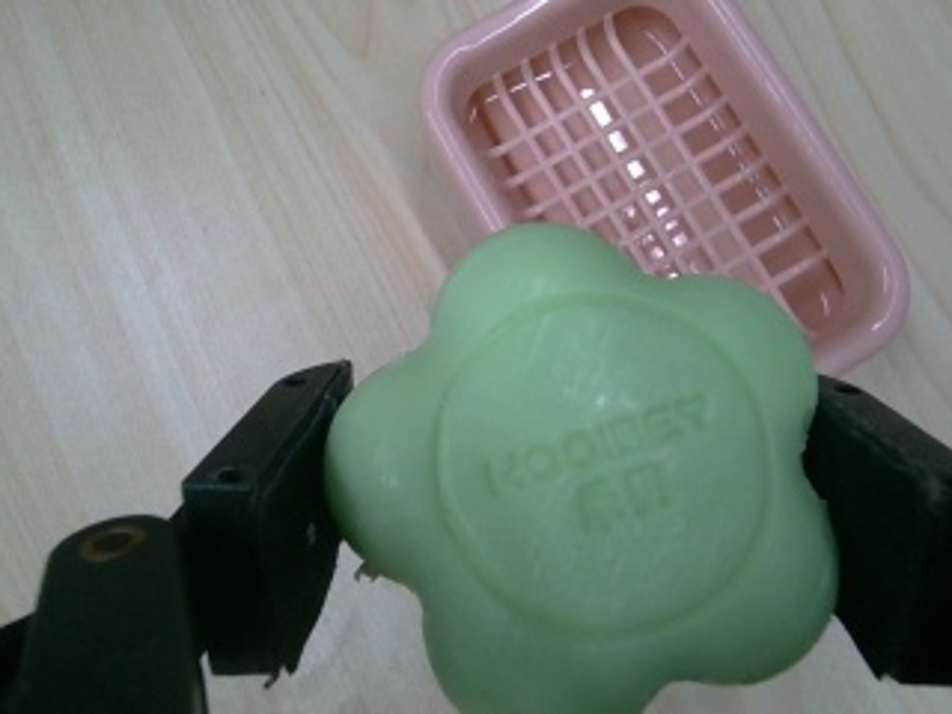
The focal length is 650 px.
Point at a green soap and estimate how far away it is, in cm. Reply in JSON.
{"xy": [569, 483], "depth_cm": 6.7}
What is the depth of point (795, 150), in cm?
16.3
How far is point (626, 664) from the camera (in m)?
0.066
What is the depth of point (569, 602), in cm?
6.6
